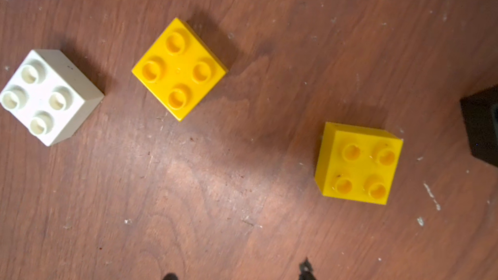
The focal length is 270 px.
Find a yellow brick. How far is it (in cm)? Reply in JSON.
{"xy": [179, 69], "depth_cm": 12.1}
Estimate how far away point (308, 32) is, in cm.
13.3
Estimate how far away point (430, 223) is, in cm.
15.5
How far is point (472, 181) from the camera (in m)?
0.149
